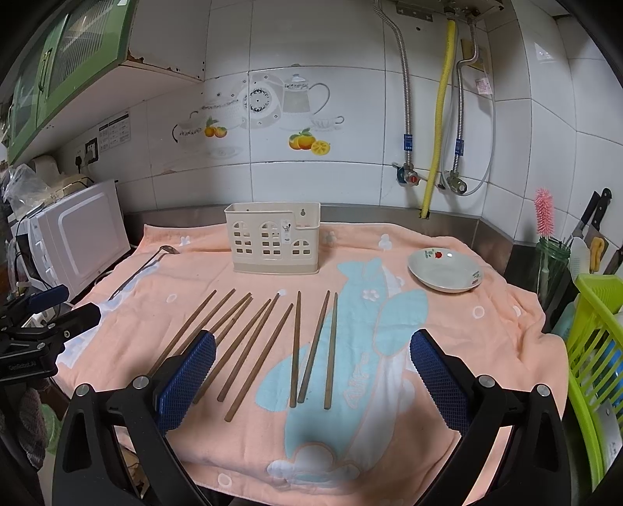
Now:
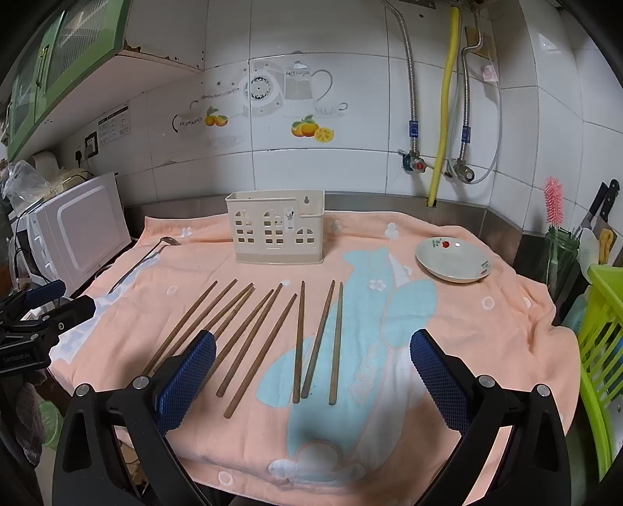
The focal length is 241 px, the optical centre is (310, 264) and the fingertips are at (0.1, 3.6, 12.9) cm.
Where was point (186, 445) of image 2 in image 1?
[187, 448]
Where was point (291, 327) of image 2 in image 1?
[287, 335]
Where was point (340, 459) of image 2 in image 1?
[335, 460]
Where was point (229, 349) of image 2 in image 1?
[229, 356]
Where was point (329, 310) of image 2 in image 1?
[324, 319]
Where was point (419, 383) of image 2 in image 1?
[410, 389]
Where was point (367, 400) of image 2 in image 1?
[359, 405]
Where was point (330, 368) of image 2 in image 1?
[325, 374]
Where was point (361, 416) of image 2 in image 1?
[354, 420]
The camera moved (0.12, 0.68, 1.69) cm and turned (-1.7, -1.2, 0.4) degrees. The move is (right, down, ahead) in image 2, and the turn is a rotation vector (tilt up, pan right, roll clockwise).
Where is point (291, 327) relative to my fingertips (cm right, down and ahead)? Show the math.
Same point in image 1: (287, 335)
Lens distortion: small
Corrected for the turn = (287, 335) rotated by (1.7, 1.2, -0.4) degrees = (293, 327)
Disparity in x = 293 − 291 = 2 px, too small to triangulate
Depth ≈ 34.9 cm
Right of the camera ≈ -2.9 cm
Down from the camera ≈ 9.4 cm
Offset = (right, down, depth) − fingertips = (-2.9, 9.4, 34.9) − (0.1, 3.6, 12.9) = (-3.0, 5.8, 22.0) cm
Between the fingers? no
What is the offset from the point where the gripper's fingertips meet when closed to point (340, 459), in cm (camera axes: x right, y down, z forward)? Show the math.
Same point in image 1: (335, 460)
Lens distortion: too large to triangulate
Depth ≈ 18.1 cm
Right of the camera ≈ 3.0 cm
Down from the camera ≈ 19.6 cm
Offset = (right, down, depth) − fingertips = (3.0, 19.6, 18.1) − (0.1, 3.6, 12.9) = (2.9, 16.0, 5.2) cm
Between the fingers? no
